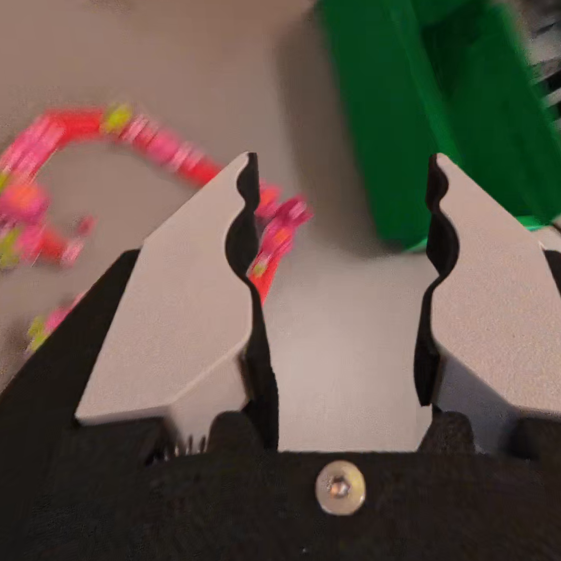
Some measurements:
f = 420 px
The spot at pixel <347, 195> is it farther from camera than the spot at pixel <559, 369>? Write 1 for yes and 0 for no. -> 1
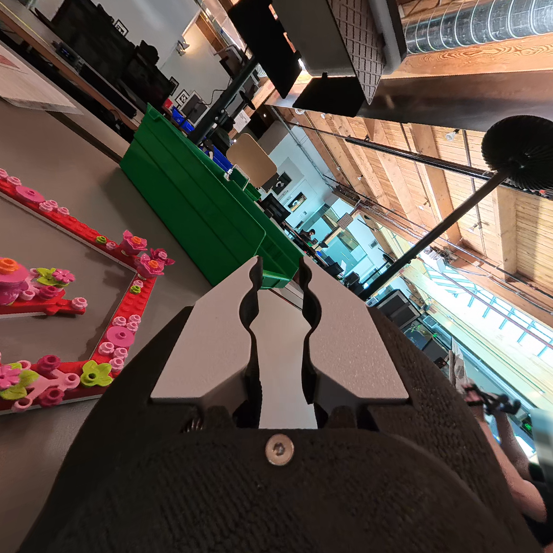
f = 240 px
The spot at pixel <143, 382> is it farther from camera than the spot at pixel <257, 536>? Write 1 for yes and 0 for no. -> 1
